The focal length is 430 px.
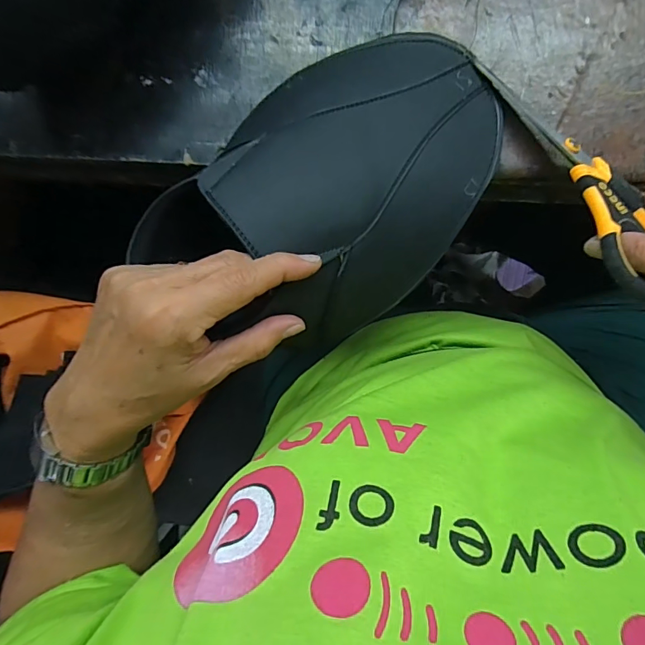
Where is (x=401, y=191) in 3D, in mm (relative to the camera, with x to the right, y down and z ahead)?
(50, -82, 257)

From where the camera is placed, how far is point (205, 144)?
0.321 metres

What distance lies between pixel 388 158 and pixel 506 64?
116mm

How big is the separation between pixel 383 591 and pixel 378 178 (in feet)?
0.688

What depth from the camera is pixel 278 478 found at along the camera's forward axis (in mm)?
224

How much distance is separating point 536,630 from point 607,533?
0.155ft

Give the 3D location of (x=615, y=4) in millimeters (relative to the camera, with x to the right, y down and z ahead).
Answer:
(198, -216, 263)

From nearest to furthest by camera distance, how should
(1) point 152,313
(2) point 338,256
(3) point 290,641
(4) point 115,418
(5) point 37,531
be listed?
1. (3) point 290,641
2. (1) point 152,313
3. (4) point 115,418
4. (2) point 338,256
5. (5) point 37,531

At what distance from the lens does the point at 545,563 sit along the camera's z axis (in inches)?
7.01

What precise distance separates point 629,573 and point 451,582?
2.61 inches

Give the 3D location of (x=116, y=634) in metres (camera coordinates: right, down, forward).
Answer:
(-0.082, 0.125, 0.189)

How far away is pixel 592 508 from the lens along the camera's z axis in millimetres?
184

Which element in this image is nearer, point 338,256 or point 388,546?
point 388,546

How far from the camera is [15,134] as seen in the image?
0.336 m

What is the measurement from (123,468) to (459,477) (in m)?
0.198

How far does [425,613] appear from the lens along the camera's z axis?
17.0 cm

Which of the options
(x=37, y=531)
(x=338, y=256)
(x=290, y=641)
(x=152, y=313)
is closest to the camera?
(x=290, y=641)

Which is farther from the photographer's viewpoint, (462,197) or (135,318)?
(462,197)

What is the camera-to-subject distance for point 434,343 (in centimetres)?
35.5

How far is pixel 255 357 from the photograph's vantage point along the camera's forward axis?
0.248 m

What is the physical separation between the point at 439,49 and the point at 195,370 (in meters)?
0.258

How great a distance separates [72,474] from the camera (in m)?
0.254

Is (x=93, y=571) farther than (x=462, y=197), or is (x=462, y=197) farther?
(x=93, y=571)
